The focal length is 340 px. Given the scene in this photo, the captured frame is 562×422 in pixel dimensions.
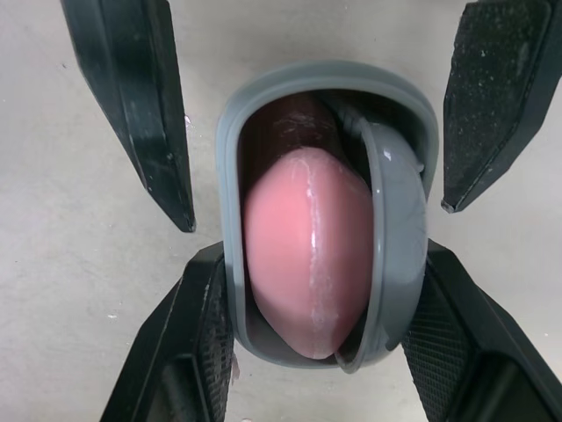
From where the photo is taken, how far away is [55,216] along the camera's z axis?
0.15 metres

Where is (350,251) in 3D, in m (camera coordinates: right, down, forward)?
(0.012, 0.007, 0.063)

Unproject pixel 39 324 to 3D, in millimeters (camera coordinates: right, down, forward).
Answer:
(-108, 49, 151)

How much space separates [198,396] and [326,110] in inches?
2.45

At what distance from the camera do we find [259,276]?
2.73 inches

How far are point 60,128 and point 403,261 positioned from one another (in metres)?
0.15

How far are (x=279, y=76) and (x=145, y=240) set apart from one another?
0.11 m

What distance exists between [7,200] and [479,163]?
17.3 centimetres

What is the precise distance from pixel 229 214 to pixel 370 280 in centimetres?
3.0

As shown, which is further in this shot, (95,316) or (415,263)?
(95,316)

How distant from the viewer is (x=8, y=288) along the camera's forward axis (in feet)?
0.48

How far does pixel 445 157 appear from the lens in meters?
0.08

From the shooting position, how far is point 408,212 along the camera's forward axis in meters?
0.07

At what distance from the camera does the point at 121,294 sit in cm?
15.4

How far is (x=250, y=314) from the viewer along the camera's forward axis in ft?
0.26

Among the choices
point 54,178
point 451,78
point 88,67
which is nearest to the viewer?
point 88,67

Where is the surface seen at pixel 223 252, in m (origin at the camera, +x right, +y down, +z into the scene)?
(-0.013, 0.009, 0.076)

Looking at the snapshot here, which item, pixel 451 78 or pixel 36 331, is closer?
pixel 451 78

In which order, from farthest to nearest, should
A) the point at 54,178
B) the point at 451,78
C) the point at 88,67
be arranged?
1. the point at 54,178
2. the point at 451,78
3. the point at 88,67

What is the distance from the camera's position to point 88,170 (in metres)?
0.15

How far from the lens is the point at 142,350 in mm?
61

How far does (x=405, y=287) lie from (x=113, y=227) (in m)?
0.13
